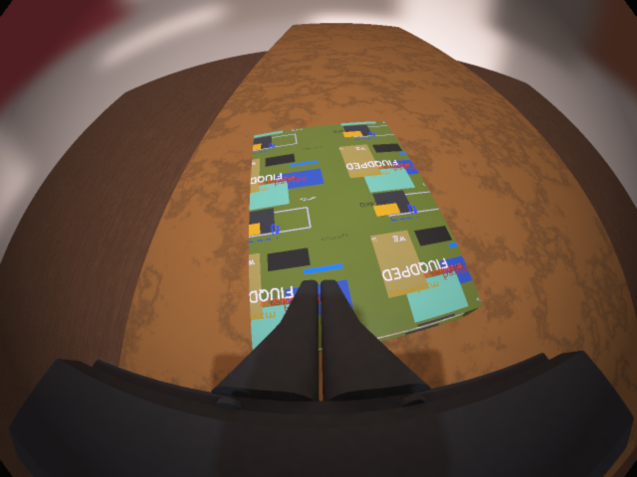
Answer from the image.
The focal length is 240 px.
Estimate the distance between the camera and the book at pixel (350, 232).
Somewhere near 15.3 centimeters.
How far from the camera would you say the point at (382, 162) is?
Somewhere near 18.9 centimeters.
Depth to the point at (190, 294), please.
Roughly 15.9 centimeters.
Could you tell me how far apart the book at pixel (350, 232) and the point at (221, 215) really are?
About 11.6 centimeters apart.
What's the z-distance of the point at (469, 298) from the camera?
Roughly 12.3 centimeters.
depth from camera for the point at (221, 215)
I'd say 19.9 centimeters.
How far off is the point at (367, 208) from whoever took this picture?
About 16.3 centimeters.
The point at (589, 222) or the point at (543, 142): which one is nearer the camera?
the point at (589, 222)
